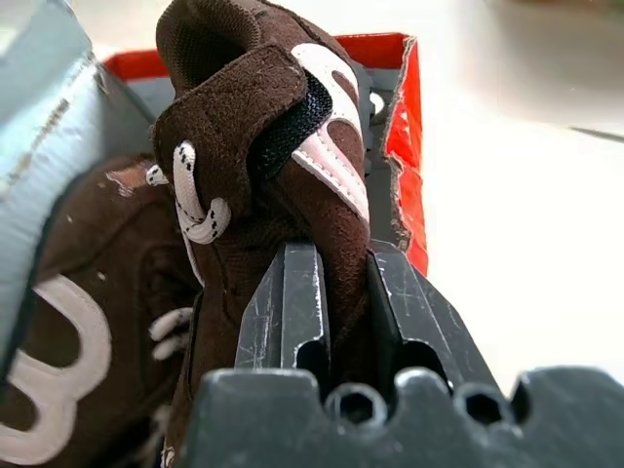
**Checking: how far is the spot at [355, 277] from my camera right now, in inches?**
I'd estimate 3.2 inches.

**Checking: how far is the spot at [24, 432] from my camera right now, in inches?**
I'd estimate 5.1 inches.

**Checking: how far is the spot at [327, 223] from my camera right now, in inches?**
I'd estimate 3.3 inches.

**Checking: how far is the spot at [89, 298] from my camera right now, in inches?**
I'd estimate 5.5 inches.

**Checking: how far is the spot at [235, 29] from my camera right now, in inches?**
I'd estimate 3.8 inches.

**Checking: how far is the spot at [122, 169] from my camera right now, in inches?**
I'd estimate 6.2 inches.

